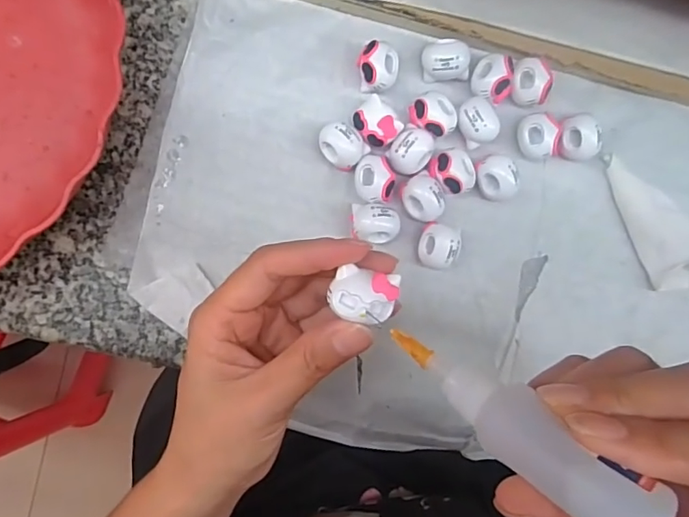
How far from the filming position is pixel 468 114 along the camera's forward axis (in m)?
0.276

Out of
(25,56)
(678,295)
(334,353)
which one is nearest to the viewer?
(334,353)

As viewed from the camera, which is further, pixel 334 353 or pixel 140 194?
pixel 140 194

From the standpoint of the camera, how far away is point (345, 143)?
0.268m

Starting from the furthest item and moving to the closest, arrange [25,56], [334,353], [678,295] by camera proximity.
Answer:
1. [678,295]
2. [25,56]
3. [334,353]

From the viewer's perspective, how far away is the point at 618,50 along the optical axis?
0.933 ft

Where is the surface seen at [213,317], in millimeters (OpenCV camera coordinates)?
(-51, 23, 201)

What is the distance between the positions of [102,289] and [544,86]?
26.4cm

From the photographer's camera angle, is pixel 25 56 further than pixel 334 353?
Yes

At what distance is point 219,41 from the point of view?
0.895ft

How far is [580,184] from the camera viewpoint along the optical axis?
0.299 m

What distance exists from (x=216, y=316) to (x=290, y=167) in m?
0.112

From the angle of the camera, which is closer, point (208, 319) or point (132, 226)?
point (208, 319)

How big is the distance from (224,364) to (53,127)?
0.174 m

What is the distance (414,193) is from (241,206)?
95 millimetres

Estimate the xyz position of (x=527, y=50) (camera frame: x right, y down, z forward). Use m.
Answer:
(0.100, -0.114, 0.283)

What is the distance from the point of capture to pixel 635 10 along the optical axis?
287mm

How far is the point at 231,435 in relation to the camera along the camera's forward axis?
0.197m

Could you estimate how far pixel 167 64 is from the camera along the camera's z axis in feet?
0.923

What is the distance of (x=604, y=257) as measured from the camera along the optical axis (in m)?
0.304

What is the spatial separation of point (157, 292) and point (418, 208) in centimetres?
14.5

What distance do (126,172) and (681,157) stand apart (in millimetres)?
313

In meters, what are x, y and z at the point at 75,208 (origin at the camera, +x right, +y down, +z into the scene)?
(-0.147, -0.027, 0.278)
